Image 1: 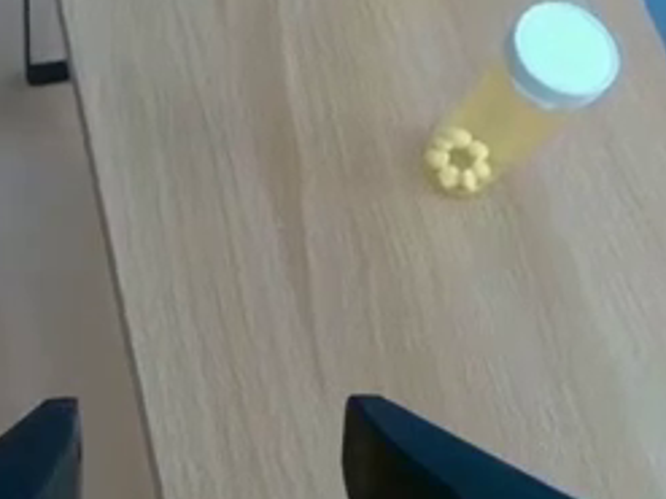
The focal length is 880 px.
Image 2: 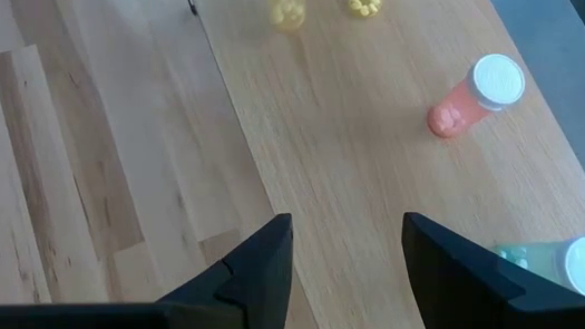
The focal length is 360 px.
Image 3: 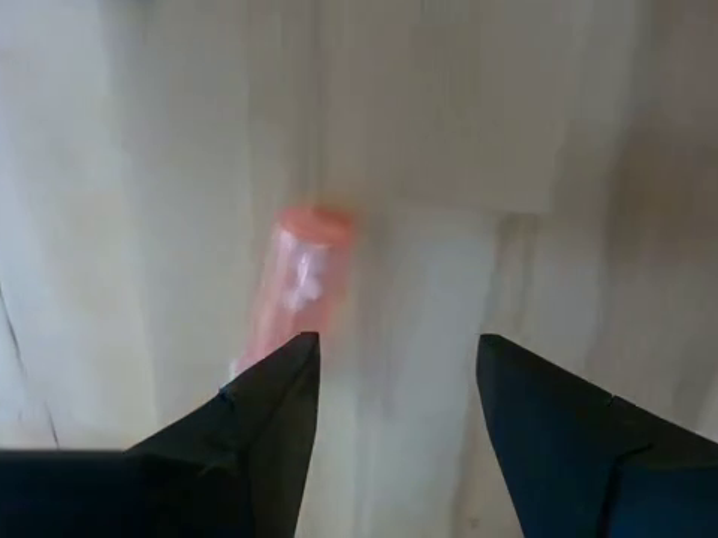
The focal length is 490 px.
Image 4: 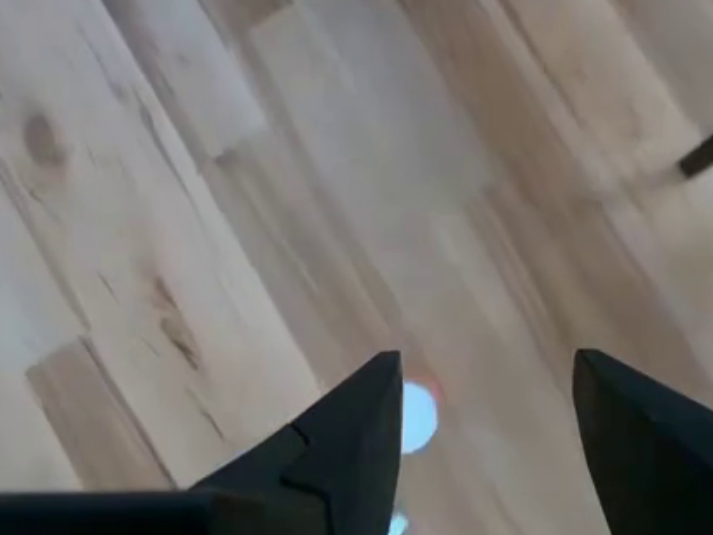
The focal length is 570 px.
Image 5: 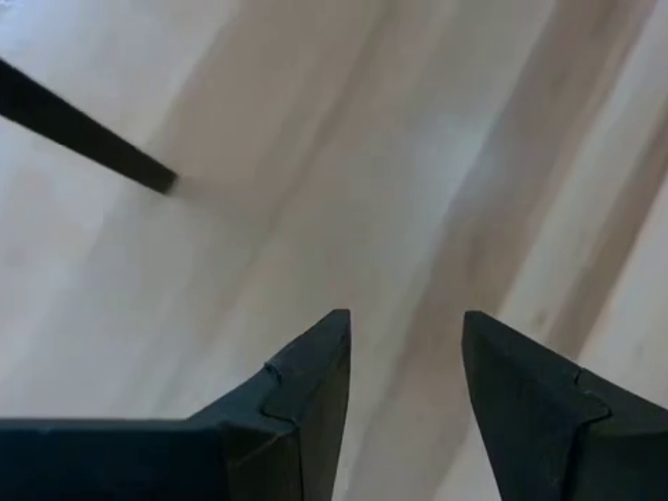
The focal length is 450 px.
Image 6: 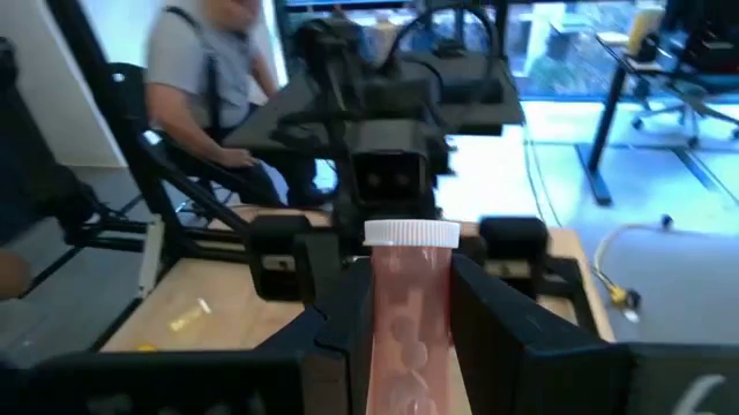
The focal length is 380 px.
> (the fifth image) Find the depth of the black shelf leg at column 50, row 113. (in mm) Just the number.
119
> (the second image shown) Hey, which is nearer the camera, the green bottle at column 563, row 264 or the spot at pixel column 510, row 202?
green bottle at column 563, row 264
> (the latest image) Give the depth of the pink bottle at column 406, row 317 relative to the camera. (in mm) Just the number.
95
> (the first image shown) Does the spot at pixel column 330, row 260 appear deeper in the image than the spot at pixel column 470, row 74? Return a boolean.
false
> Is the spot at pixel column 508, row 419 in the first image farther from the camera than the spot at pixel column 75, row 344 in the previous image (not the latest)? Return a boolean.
true
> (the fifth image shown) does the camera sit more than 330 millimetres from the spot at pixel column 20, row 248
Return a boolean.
false
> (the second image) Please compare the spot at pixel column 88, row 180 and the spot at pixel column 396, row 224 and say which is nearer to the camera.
spot at pixel column 396, row 224
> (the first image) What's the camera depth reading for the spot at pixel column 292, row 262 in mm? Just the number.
252
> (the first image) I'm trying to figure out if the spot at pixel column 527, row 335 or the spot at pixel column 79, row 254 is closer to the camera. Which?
spot at pixel column 527, row 335
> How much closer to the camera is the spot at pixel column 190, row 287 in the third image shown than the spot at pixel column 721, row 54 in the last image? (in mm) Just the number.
1444
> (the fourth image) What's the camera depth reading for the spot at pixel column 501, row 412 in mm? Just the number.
264
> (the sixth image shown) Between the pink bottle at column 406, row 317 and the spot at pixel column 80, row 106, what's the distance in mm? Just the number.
3337
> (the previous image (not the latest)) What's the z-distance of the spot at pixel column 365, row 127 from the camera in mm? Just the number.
207
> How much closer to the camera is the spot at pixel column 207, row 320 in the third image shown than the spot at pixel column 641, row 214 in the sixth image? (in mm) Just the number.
1975
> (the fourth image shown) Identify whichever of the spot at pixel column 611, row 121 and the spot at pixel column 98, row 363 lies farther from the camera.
spot at pixel column 98, row 363
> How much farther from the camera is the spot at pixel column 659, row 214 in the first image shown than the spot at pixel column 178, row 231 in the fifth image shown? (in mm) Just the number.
94
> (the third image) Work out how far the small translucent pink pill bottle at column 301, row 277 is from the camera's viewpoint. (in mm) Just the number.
150
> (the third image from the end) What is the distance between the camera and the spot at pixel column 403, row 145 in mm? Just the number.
286
